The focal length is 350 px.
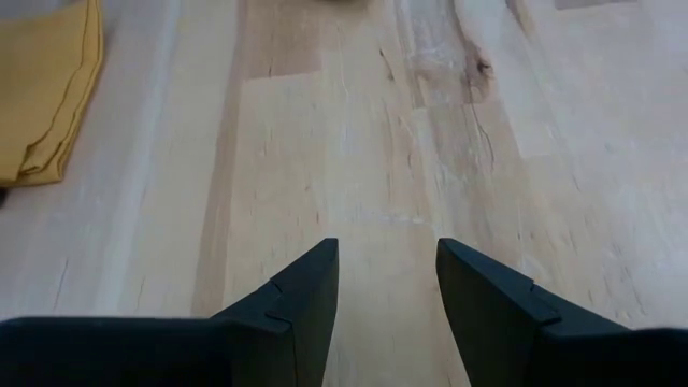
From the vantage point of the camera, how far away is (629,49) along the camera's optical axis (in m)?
0.176

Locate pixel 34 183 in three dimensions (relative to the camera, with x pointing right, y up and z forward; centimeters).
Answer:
(-15.2, 0.7, 16.7)

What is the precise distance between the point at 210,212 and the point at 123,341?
0.128m

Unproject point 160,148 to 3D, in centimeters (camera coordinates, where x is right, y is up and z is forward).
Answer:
(-9.4, 2.4, 17.4)

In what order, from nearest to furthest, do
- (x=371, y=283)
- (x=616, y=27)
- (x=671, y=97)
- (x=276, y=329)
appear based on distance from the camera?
1. (x=276, y=329)
2. (x=371, y=283)
3. (x=671, y=97)
4. (x=616, y=27)

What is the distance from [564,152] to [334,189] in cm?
10.5

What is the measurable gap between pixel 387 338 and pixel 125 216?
129mm

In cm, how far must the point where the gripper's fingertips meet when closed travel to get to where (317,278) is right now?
3.8

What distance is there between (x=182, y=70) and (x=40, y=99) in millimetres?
75

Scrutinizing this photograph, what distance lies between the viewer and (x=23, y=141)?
0.563ft

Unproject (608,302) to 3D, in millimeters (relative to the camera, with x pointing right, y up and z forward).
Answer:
(98, -39, 128)

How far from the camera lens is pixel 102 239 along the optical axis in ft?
0.511

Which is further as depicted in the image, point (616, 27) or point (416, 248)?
point (616, 27)

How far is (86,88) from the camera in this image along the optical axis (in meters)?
0.190

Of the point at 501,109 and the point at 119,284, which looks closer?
the point at 119,284

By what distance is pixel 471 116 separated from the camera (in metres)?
0.167

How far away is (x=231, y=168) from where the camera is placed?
166mm

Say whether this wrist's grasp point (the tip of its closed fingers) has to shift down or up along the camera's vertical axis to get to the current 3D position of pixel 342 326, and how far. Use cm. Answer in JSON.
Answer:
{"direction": "down", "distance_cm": 3.0}

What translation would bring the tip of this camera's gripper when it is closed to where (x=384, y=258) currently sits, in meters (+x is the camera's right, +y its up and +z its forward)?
(0.005, -0.006, 0.033)

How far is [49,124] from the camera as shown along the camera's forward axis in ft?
0.582

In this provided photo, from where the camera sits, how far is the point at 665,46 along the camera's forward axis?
0.175 metres

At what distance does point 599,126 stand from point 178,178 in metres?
0.198

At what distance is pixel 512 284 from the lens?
0.235 feet

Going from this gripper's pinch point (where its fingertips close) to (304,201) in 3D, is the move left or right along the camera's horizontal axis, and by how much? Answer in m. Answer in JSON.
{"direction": "left", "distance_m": 0.029}

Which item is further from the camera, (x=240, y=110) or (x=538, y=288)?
(x=240, y=110)

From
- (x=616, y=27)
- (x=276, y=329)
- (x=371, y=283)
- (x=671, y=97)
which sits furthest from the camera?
(x=616, y=27)

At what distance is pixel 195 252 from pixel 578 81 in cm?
19.9
